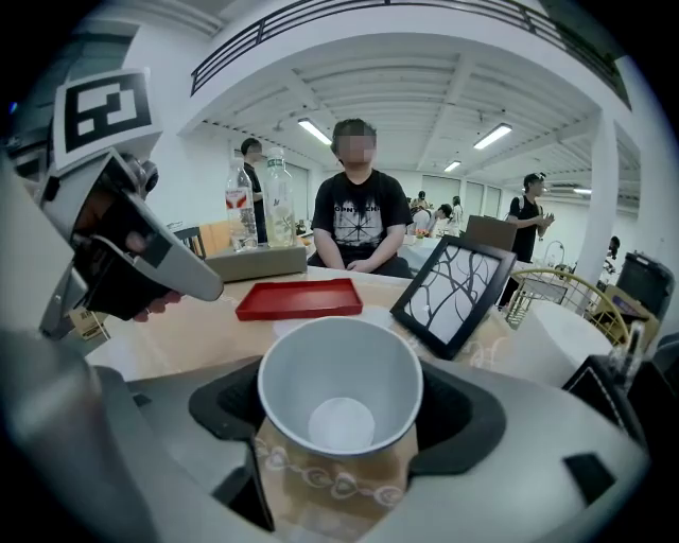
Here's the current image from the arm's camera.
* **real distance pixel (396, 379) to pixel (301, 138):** 448 cm
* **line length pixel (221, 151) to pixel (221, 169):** 36 cm
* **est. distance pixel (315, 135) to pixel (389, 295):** 336 cm
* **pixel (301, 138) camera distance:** 301 cm
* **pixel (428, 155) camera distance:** 363 cm
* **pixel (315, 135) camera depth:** 235 cm
